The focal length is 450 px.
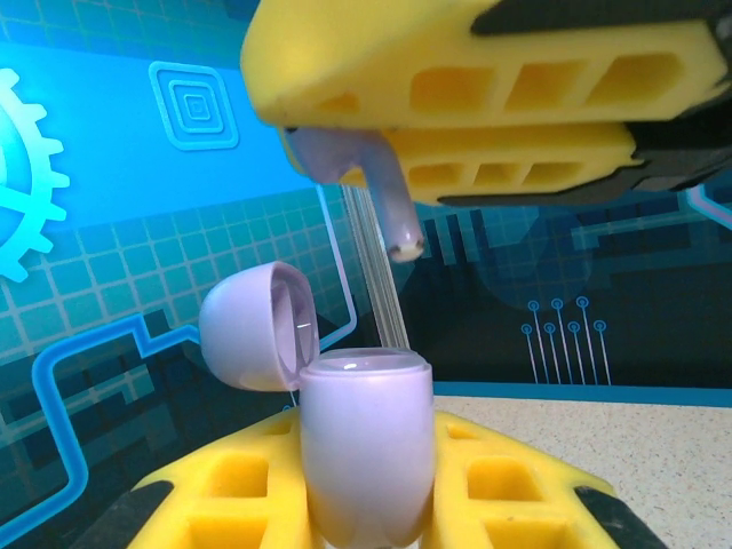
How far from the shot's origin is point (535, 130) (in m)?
0.075

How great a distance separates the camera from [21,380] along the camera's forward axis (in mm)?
412

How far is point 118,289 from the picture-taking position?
19.38 inches

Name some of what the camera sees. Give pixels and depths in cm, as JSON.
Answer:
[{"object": "open lilac case", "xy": [366, 458], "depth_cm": 5.9}, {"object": "lilac earbud", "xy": [389, 206], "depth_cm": 6.9}]

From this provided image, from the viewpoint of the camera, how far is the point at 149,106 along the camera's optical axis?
548mm

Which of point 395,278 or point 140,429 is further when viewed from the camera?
point 395,278

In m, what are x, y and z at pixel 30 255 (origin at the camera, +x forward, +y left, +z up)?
(0.431, 0.328, 0.018)

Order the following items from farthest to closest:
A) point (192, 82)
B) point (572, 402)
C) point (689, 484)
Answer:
point (572, 402)
point (192, 82)
point (689, 484)

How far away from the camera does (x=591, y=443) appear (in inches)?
21.36

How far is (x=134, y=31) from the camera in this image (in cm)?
54.3

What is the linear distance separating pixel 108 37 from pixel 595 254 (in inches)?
27.38

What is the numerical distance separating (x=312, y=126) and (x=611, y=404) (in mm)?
681

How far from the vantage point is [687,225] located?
573mm

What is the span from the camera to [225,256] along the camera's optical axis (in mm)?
609

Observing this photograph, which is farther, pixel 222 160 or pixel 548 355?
pixel 548 355

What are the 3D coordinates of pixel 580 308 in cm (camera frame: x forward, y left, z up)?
(67.5, -32.7, -5.2)

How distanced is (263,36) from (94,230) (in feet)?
1.647

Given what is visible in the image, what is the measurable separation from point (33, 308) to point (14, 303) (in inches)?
0.63
